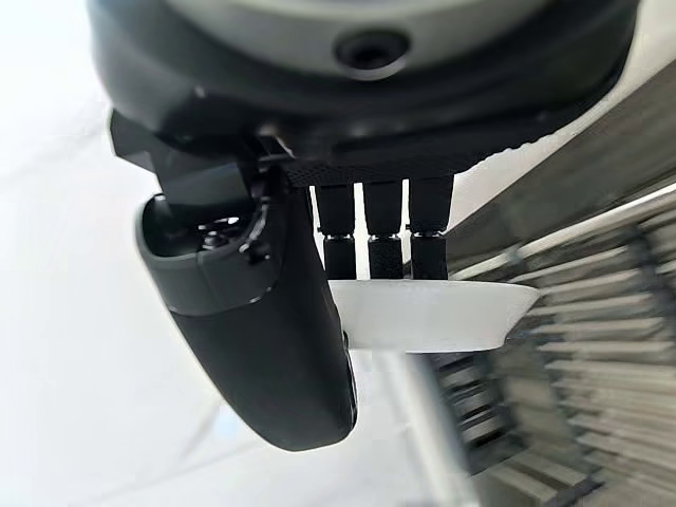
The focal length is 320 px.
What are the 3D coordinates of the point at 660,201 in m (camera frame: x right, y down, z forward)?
(0.128, -0.026, 0.124)

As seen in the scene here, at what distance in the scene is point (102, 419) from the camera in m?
0.427

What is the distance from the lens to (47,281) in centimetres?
45.1

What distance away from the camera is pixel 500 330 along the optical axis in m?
0.147

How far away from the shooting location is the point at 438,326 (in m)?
0.141

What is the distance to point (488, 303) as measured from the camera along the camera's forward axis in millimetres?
145

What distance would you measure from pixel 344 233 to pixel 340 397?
3.00 inches

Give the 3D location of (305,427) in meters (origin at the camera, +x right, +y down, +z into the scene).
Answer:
(-0.008, 0.043, 0.085)

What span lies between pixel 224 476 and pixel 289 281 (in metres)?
0.489

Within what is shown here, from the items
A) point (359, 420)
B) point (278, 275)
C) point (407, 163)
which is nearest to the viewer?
point (278, 275)

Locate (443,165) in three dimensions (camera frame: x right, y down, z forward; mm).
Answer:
(28, -27, 83)

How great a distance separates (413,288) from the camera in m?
0.135

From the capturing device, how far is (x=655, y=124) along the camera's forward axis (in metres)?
0.112

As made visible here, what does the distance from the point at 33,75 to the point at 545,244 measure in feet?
2.578

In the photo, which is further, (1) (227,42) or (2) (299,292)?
(2) (299,292)

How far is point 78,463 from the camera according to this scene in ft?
1.348

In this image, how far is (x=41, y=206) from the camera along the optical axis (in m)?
0.477

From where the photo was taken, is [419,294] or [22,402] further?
[22,402]

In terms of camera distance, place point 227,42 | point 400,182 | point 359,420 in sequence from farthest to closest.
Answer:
point 359,420, point 400,182, point 227,42

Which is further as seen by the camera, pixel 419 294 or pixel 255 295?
pixel 419 294

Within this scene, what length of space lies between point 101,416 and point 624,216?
1.888 feet

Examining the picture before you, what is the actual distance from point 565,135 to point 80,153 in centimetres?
64.2

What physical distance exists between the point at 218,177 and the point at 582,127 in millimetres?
151
